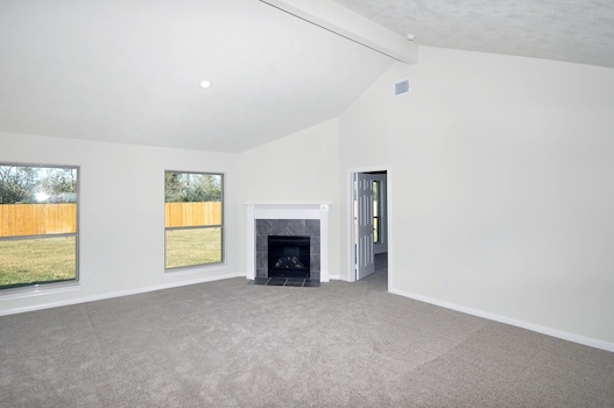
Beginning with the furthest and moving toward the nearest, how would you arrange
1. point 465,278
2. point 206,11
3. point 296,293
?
point 296,293
point 465,278
point 206,11

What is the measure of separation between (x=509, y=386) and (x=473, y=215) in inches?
87.5

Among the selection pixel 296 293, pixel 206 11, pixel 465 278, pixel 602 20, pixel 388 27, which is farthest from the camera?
pixel 296 293

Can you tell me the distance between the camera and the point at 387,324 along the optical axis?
4.36 meters

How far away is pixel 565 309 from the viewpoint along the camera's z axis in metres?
4.00

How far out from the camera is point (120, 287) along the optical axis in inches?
217

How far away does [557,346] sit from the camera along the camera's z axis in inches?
149

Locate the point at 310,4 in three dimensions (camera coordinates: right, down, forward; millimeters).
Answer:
(28, -1802, 3236)

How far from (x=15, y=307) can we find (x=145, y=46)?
12.5ft

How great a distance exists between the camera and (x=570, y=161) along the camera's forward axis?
3.89m

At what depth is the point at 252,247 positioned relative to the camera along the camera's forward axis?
676 cm

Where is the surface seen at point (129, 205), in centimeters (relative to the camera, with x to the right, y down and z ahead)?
(-275, 2, 557)

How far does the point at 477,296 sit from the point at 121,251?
5012mm

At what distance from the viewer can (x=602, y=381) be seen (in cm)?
312

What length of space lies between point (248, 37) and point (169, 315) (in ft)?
11.3

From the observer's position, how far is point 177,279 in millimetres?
6153

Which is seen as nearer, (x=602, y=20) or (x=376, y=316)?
(x=602, y=20)

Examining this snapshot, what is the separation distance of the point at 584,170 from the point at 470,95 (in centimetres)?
154

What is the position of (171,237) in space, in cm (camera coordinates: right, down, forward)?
(-232, 56, 621)

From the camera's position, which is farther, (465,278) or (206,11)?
(465,278)

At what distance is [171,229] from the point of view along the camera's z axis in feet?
20.2

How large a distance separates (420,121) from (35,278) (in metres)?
5.77

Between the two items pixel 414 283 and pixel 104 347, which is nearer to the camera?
pixel 104 347
